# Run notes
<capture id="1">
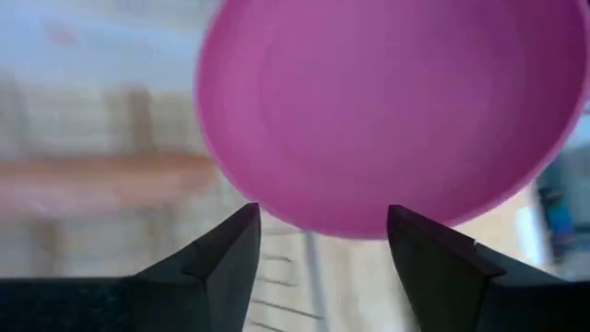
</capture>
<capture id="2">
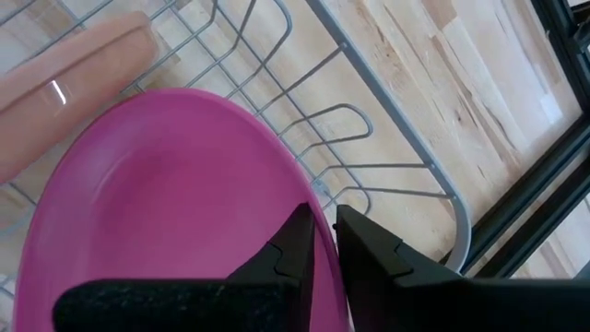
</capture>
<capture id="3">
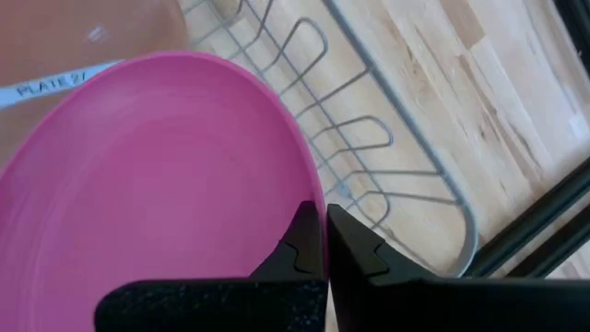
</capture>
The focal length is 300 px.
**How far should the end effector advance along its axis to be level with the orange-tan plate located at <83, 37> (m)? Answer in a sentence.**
The forward distance from the fingertips along the gripper's pointing direction to the orange-tan plate located at <83, 37> is 0.196 meters.

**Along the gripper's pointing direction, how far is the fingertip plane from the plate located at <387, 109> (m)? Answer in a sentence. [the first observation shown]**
The forward offset of the plate located at <387, 109> from the gripper's fingertips along the gripper's axis is 0.100 meters.

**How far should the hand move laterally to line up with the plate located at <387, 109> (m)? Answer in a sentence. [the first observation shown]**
The lateral shift required before the jaws line up with the plate located at <387, 109> is 0.046 meters right.

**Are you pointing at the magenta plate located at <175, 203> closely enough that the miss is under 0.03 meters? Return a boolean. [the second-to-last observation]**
false

